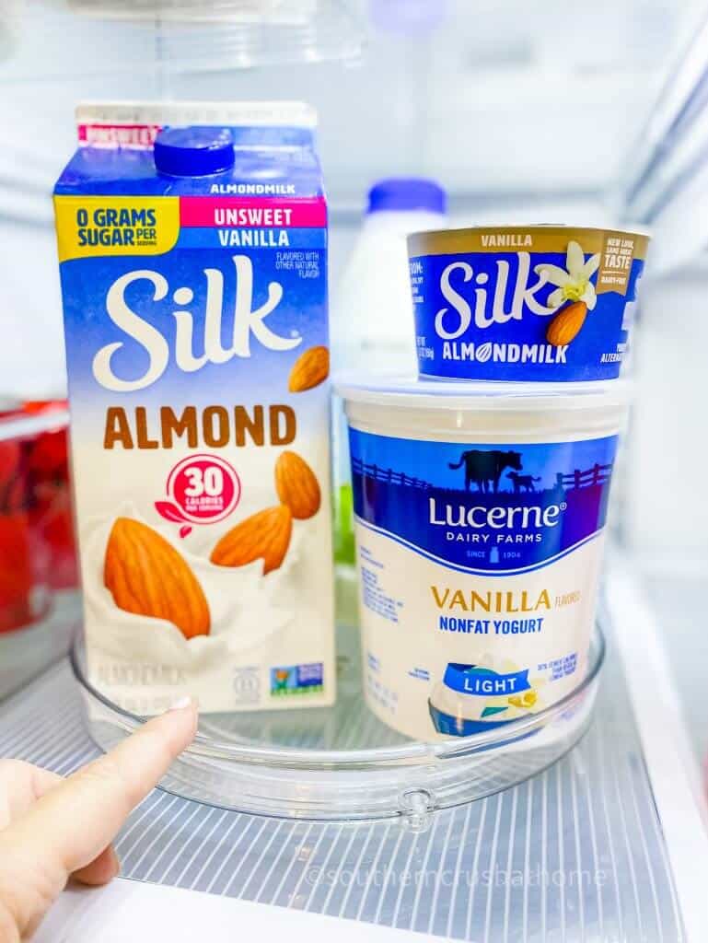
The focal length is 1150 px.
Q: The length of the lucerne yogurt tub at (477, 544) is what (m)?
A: 0.133
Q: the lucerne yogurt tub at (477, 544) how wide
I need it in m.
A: 0.094
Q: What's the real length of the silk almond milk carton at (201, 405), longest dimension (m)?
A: 0.238
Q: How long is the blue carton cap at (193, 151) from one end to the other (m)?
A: 0.030
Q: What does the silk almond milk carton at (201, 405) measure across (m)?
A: 0.101
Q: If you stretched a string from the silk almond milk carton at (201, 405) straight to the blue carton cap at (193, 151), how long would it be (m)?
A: 0.098
